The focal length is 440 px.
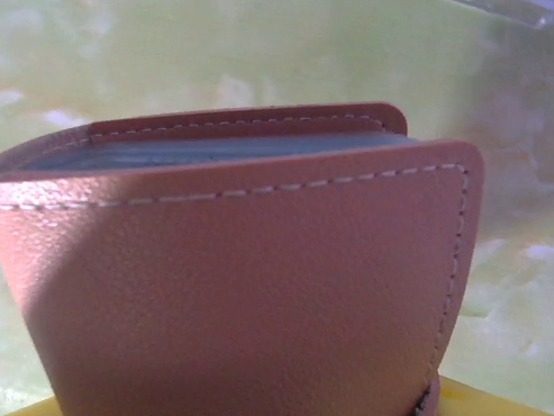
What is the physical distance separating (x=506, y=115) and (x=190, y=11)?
4.64 inches

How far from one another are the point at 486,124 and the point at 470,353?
0.083 m

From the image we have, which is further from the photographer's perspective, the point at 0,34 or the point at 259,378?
the point at 0,34

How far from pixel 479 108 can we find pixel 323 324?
13.5cm

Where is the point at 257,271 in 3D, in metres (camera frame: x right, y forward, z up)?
(-0.002, 0.050, -0.007)

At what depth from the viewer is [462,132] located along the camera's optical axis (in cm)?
16.0

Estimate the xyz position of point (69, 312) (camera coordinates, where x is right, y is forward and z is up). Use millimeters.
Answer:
(-24, 48, -12)

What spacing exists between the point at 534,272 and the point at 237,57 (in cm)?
13.2

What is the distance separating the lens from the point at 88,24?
149mm

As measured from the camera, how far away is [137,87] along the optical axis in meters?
0.151

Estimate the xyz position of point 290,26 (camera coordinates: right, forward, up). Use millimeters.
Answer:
(5, 155, 63)

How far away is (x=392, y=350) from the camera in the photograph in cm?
6.1

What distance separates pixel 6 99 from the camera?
0.147 meters

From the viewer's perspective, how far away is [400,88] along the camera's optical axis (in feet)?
0.519

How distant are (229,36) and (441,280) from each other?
122 millimetres

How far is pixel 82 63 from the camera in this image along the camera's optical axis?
149 mm

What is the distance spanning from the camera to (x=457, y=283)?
0.208 feet

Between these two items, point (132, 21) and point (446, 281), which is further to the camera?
point (132, 21)

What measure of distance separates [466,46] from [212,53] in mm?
90

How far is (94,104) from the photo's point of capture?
0.149 m

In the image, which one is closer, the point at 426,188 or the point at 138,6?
the point at 426,188
